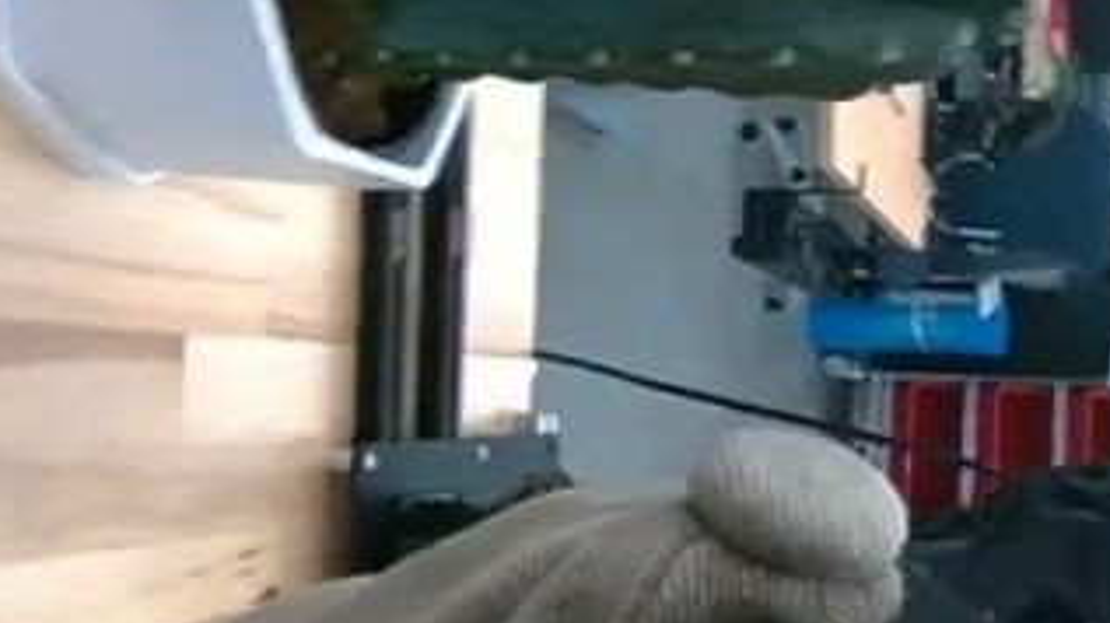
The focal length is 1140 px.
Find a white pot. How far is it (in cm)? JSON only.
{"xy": [120, 43], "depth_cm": 38.3}
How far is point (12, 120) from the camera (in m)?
0.425
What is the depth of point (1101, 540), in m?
0.534
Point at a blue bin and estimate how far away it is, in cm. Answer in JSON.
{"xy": [929, 327], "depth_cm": 420.4}
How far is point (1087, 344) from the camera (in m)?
4.502
